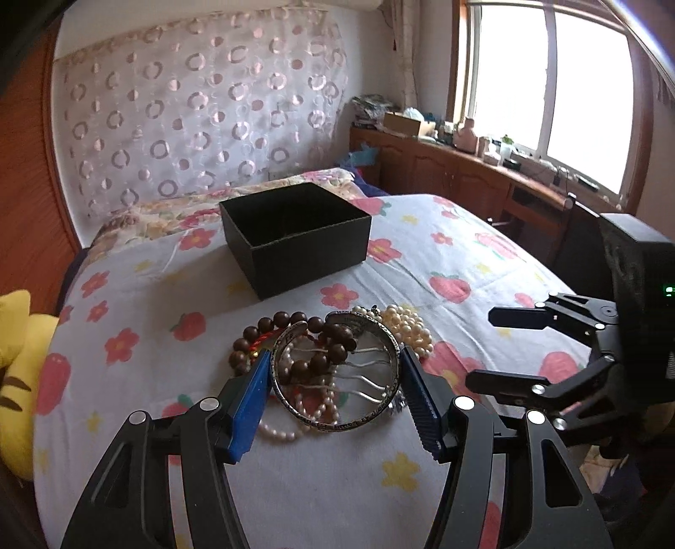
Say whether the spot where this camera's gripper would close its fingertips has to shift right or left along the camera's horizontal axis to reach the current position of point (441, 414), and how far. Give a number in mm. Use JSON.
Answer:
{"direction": "right", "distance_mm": 34}

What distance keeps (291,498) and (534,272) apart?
0.396m

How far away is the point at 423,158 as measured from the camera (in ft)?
4.854

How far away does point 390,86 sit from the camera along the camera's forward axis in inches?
70.54

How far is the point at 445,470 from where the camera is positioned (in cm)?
12.3

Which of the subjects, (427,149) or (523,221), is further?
(427,149)

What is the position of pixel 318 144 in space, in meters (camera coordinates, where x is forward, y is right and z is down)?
(1.937, -0.153, -1.192)

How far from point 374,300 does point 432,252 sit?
0.127 metres

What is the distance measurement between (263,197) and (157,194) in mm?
1876

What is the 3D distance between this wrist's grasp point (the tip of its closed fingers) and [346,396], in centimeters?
5.5

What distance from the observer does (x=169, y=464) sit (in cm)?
11.2

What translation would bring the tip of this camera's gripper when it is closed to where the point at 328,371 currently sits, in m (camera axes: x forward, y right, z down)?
(0.044, -0.005, 0.023)

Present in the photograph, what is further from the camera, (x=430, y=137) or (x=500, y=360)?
(x=430, y=137)

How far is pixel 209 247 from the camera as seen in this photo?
0.990 feet

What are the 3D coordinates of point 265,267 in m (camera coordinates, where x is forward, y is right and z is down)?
(0.214, -0.060, -0.016)

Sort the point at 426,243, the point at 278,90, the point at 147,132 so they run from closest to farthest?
the point at 426,243 → the point at 147,132 → the point at 278,90

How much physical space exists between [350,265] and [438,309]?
10.4cm

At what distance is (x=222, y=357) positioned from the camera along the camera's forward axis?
0.184m

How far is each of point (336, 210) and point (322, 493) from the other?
275 mm

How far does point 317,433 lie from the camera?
0.145 m

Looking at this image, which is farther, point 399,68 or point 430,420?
point 399,68

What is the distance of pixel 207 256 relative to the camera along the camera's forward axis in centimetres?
28.7

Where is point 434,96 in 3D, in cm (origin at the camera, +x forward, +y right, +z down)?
(155.8, 78.2, -152.3)

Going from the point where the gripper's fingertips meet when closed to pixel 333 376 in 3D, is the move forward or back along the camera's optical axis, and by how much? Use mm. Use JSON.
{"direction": "forward", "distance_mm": 46}

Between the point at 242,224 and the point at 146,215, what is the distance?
101.1cm

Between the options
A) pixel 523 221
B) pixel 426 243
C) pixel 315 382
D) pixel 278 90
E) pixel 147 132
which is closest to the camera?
pixel 315 382

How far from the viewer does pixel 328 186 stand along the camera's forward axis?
3.990 feet
